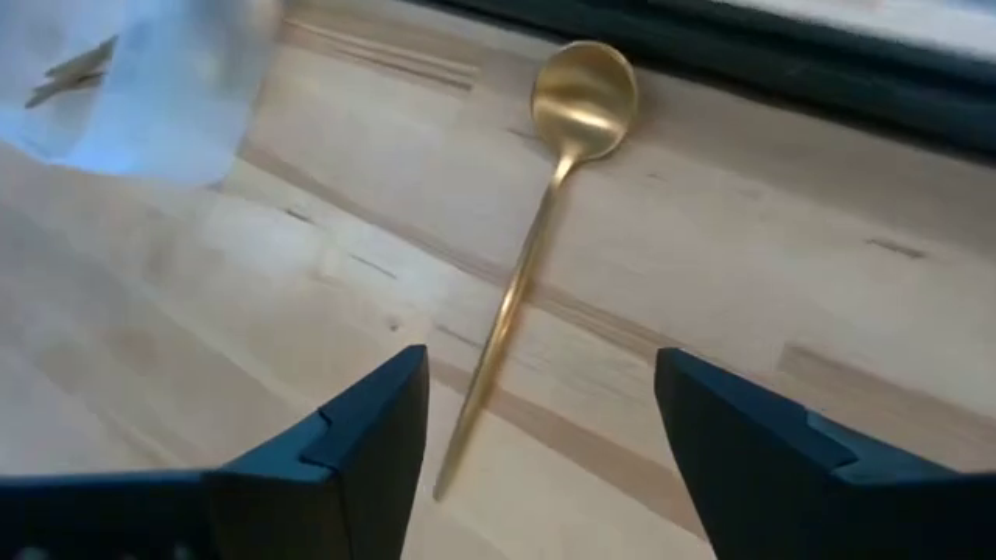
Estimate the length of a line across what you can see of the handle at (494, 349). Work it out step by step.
Real size ≈ 14.2 cm
Edge pixels: (437, 500), (567, 157)
Apparent size = √((567 − 437)² + (500 − 157)²) = 367 px
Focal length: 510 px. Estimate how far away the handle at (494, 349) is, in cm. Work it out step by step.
Distance from the camera = focal length × real size / apparent size = 510 × 14.2 / 367 = 19.7 cm
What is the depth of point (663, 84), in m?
0.183
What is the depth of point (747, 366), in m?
0.166
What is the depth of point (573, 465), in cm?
18.2
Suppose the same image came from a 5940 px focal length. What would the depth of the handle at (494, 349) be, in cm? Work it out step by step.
Distance from the camera = focal length × real size / apparent size = 5940 × 14.2 / 367 = 229.8 cm
